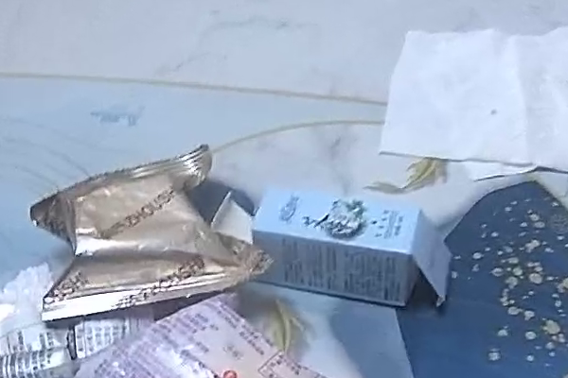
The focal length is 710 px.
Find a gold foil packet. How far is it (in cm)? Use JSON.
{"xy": [136, 255], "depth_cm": 29.5}
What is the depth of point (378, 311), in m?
0.307
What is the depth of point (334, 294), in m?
0.314
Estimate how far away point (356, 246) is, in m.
0.292
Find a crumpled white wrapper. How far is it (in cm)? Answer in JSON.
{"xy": [24, 351], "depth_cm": 27.8}
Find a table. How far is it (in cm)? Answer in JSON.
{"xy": [174, 9], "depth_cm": 54.4}
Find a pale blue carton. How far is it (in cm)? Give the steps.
Location: (346, 246)
Endpoints: (252, 230), (449, 263)
Size in pixels = sqrt((449 - 252)^2 + (263 - 230)^2) = 200 px
Real size: about 8.8 cm
Distance = focal length * real size / size in pixels = 710 * 8.8 / 200 = 31.2 cm
